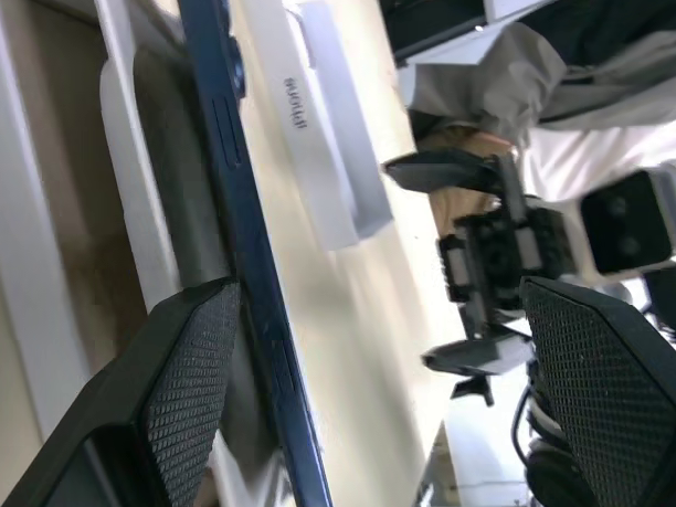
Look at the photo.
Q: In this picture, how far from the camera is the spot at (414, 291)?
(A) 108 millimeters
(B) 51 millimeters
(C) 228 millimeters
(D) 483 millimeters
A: D
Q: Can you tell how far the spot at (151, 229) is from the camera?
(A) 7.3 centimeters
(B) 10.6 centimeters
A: B
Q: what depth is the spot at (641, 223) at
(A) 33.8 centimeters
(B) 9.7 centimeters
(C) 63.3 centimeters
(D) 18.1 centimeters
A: D
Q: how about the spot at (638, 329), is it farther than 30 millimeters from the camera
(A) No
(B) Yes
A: B
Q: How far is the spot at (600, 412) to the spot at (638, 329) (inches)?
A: 0.6 inches
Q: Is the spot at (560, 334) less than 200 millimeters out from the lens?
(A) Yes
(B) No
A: A
